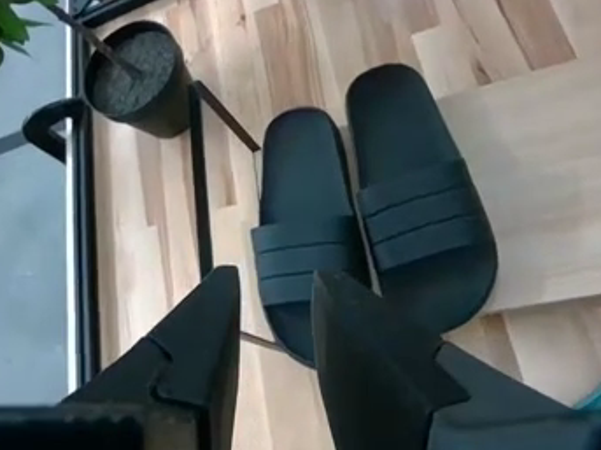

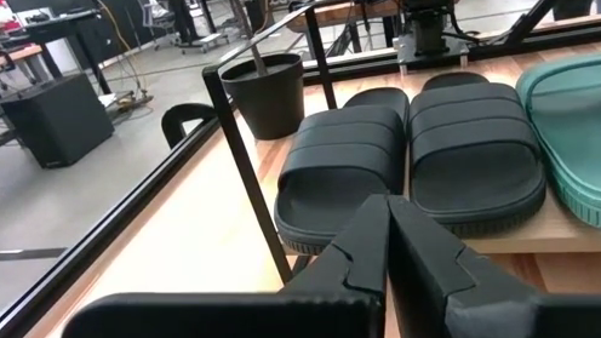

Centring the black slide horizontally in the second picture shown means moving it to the left.
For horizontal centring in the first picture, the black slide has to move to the left.
